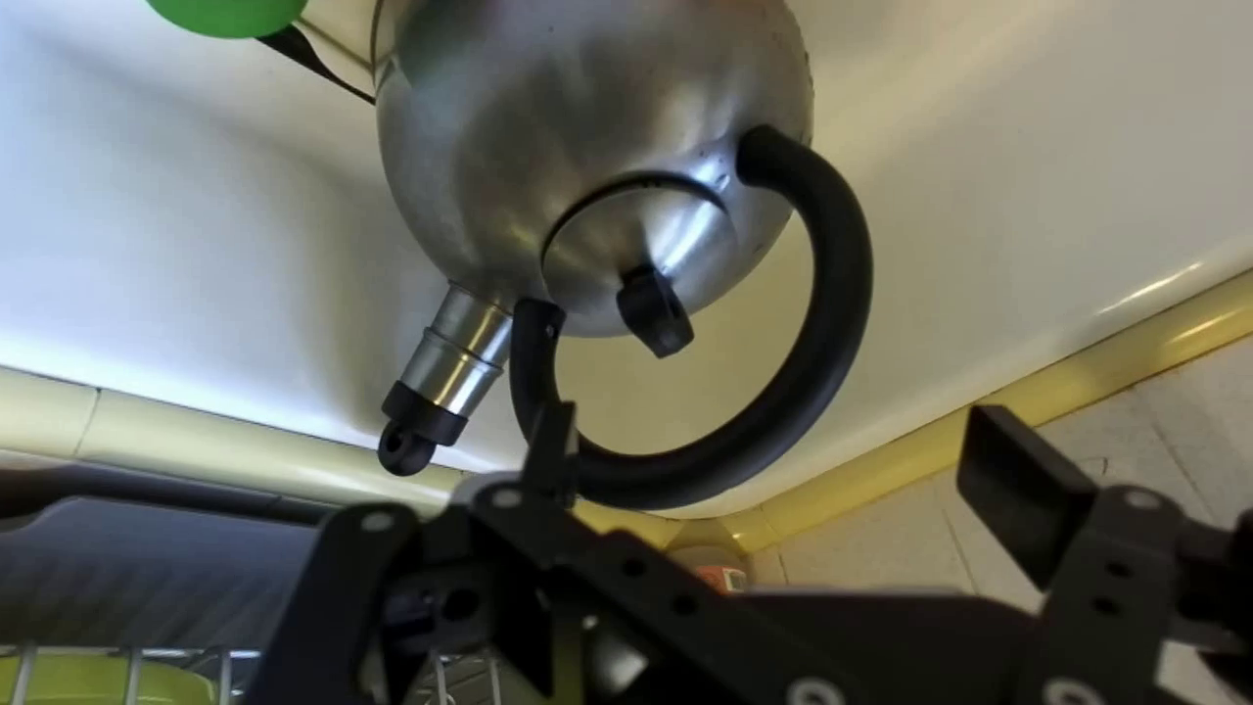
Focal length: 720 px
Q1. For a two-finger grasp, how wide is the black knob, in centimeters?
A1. 2.2 cm

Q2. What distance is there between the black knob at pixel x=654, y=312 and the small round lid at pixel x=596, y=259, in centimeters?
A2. 3.0 cm

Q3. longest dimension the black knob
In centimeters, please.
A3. 3.5 cm

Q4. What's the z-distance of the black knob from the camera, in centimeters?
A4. 25.3 cm

